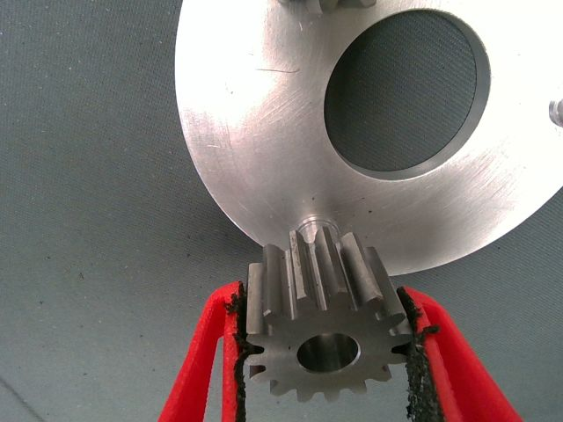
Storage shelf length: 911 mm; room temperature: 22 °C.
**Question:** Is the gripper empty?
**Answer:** No, it's holding something.

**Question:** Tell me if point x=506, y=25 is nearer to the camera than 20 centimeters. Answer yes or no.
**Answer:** yes

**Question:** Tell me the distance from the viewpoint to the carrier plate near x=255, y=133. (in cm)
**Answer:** Approximately 10.7 centimeters.

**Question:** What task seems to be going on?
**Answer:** A gear is being placed onto or taken off a pin on a metal plate.

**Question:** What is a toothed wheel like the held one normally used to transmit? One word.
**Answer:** Motion

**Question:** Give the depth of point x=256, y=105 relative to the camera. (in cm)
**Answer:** About 10.3 centimeters from the camera.

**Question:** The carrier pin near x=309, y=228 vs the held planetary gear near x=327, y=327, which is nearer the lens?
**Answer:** It's the held planetary gear.

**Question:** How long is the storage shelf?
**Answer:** 911 mm

